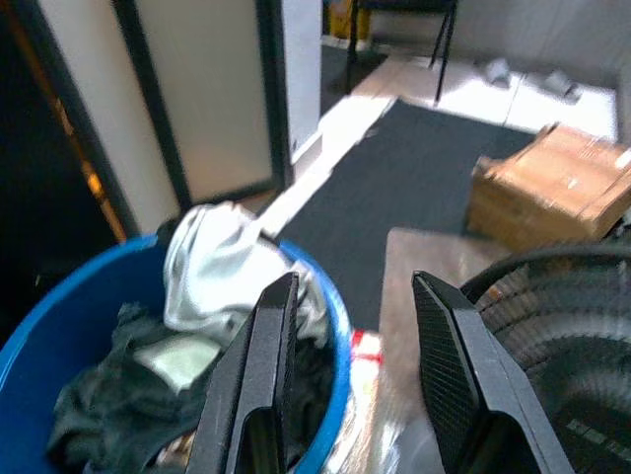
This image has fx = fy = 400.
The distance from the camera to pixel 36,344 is 361 mm.
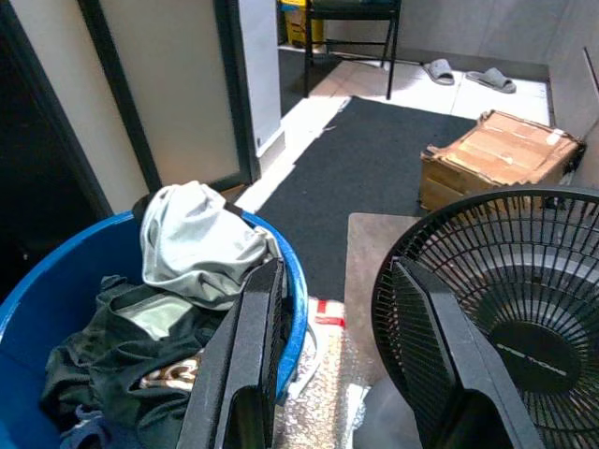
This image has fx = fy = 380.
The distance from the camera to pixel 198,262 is 386 mm.
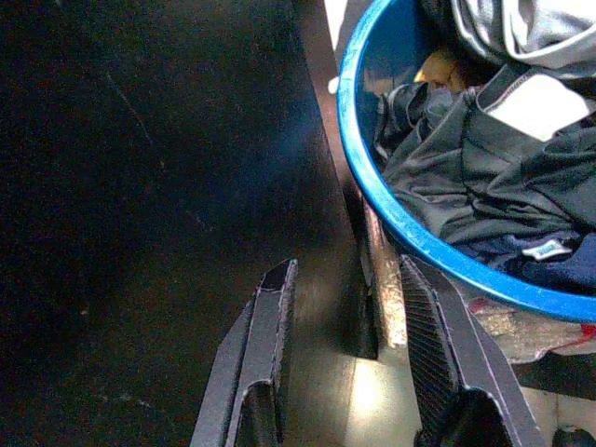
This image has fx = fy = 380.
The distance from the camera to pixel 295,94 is 237 mm.
